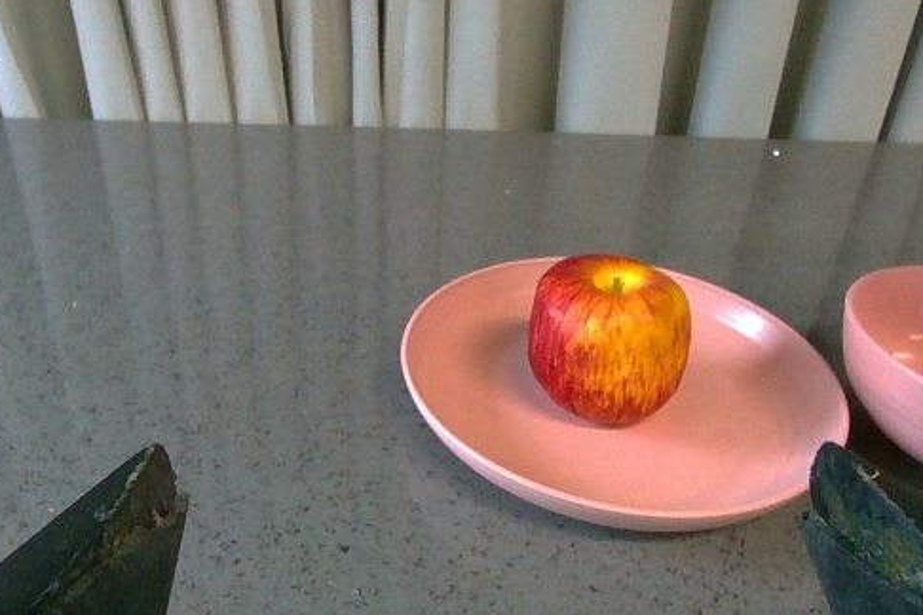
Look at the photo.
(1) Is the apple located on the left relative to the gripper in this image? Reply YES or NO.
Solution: NO.
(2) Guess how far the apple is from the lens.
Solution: Roughly 12.0 inches.
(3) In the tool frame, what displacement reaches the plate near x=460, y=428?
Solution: 0.5 inches right, 5.6 inches down, 6.9 inches forward.
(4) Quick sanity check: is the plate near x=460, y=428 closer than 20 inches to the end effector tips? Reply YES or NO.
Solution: YES.
